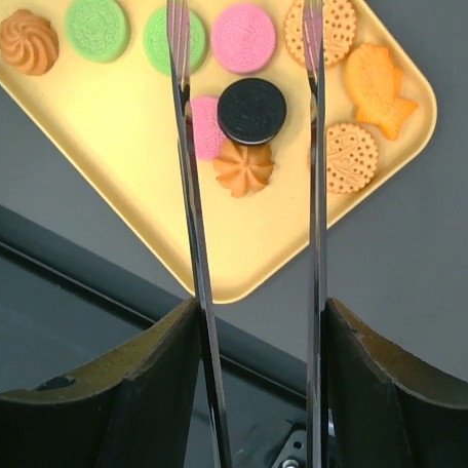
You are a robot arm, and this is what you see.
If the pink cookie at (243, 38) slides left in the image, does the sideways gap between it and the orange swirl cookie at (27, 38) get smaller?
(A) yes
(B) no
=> A
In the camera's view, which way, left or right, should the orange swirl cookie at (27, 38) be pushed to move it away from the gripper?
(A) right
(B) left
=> B
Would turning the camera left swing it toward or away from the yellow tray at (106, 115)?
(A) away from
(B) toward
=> B
